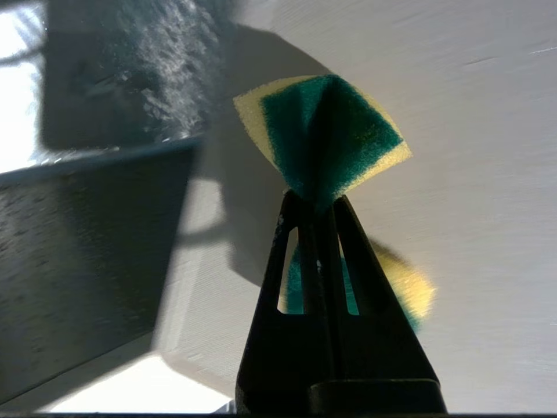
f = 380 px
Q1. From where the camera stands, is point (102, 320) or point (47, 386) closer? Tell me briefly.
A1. Point (47, 386), it seems.

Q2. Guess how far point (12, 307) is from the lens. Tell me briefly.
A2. Estimated at 22.9 cm.

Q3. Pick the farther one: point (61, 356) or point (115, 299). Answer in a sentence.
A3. Point (115, 299) is deeper.

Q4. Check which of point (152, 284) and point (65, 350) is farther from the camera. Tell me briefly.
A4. Looks like point (152, 284).

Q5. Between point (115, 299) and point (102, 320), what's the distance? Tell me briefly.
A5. Roughly 1.6 cm in a straight line.

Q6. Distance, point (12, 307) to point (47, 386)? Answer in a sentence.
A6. That's roughly 6.8 cm.

